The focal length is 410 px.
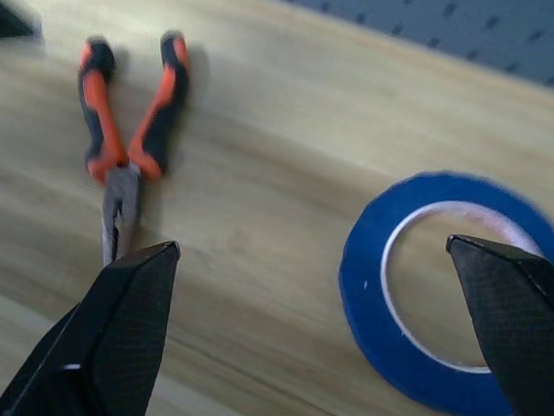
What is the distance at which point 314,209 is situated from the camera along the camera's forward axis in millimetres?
212

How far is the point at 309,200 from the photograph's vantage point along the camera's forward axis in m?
0.21

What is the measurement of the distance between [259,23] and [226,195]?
0.414ft

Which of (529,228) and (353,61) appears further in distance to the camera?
(353,61)

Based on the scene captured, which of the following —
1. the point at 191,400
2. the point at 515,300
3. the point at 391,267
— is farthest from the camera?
the point at 391,267

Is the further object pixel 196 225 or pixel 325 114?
pixel 325 114

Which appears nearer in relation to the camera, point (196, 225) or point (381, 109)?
point (196, 225)

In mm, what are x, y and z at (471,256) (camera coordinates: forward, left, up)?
(96, -46, -12)

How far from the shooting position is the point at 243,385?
0.567 ft

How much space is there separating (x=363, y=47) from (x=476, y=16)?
66mm

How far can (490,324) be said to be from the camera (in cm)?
8.6

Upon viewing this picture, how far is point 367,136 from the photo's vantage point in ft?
0.77

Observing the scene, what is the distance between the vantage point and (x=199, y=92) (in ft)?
0.79

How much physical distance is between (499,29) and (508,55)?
1.9 cm

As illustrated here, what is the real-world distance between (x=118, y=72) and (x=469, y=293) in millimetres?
227

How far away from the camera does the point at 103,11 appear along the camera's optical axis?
26.2 centimetres

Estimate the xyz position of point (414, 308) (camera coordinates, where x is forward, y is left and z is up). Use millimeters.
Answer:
(192, -66, -48)

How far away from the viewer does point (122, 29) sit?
0.26 meters

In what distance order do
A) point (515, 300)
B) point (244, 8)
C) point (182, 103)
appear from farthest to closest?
point (244, 8), point (182, 103), point (515, 300)

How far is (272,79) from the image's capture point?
249 mm

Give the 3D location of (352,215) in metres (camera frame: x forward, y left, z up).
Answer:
(0.212, -0.039, -0.004)

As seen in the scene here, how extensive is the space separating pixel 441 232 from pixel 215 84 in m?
0.15

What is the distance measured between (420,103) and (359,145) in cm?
5.2
